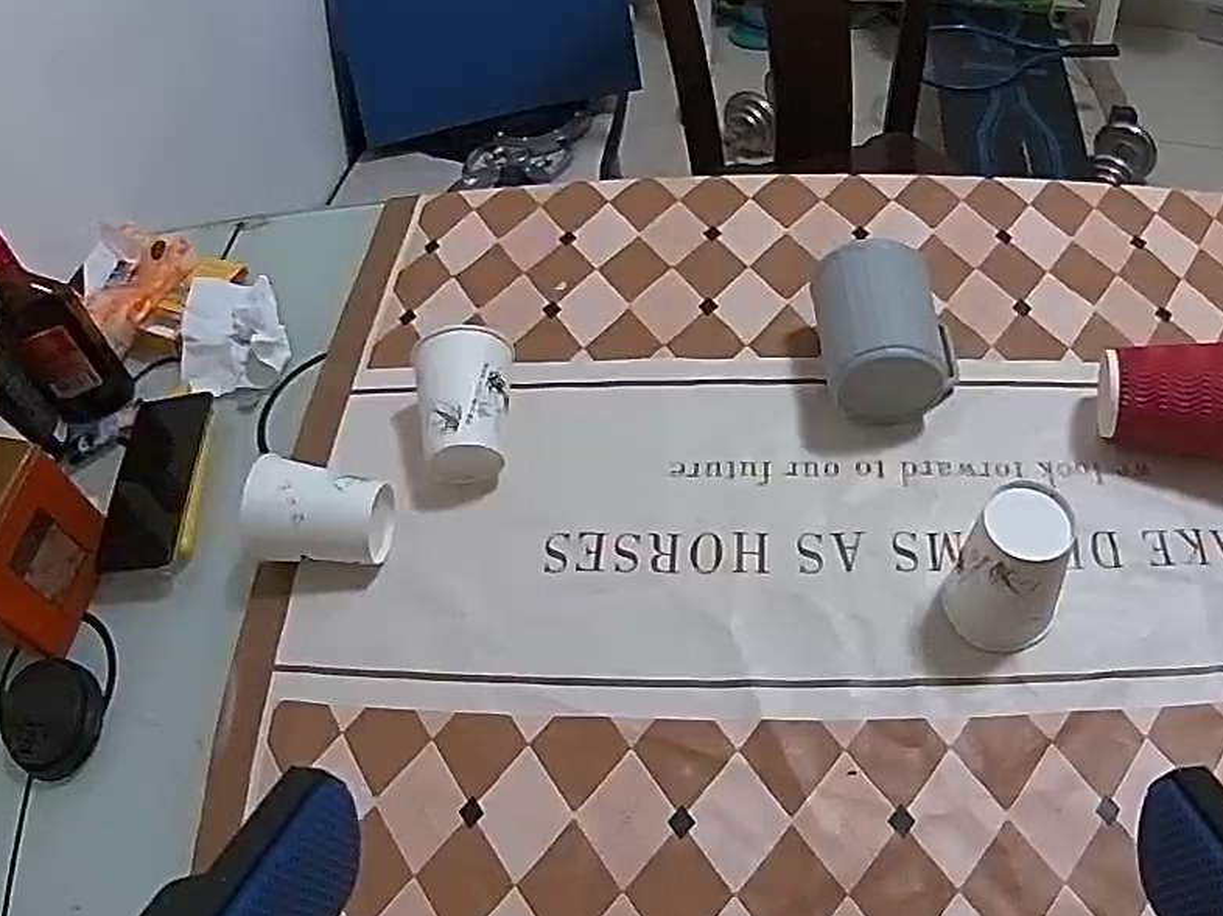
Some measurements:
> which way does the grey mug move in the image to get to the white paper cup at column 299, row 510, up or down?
down
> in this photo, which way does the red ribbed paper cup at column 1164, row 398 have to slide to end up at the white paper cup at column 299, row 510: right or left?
left
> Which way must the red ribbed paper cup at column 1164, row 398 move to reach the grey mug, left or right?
left
